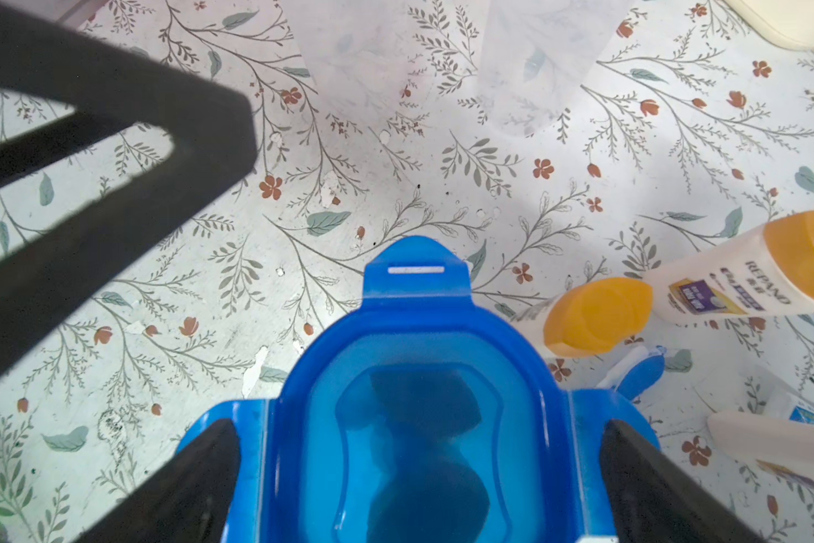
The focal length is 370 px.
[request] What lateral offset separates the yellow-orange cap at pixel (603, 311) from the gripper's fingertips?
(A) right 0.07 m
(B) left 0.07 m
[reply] A
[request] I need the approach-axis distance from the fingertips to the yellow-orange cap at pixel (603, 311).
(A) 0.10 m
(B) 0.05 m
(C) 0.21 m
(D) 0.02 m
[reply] B
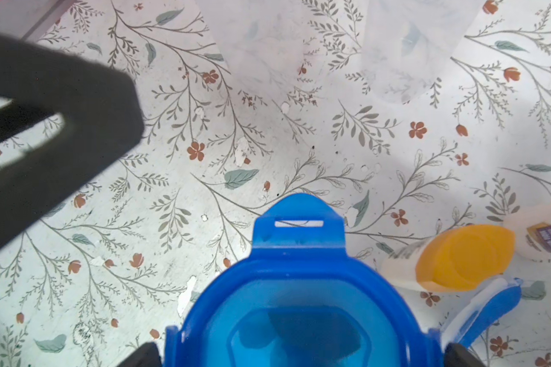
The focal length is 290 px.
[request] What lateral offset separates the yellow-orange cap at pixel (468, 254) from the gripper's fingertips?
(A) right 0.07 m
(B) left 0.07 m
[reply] A
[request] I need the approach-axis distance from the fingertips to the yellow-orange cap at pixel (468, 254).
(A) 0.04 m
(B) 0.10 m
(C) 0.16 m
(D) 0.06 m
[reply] A
